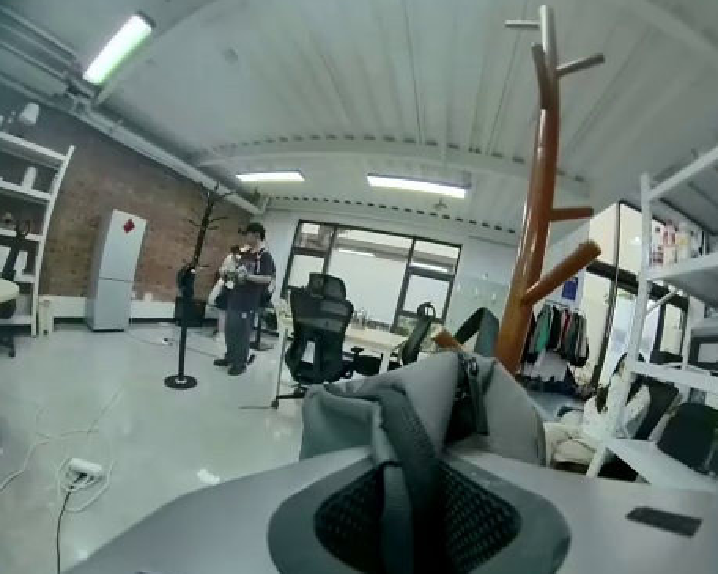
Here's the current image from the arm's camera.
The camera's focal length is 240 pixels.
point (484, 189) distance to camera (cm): 285.0
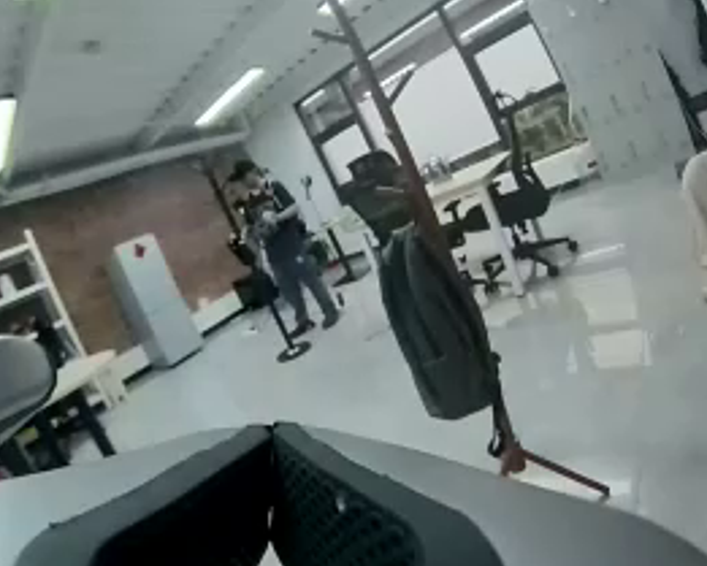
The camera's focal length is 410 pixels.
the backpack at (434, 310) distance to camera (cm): 84.7
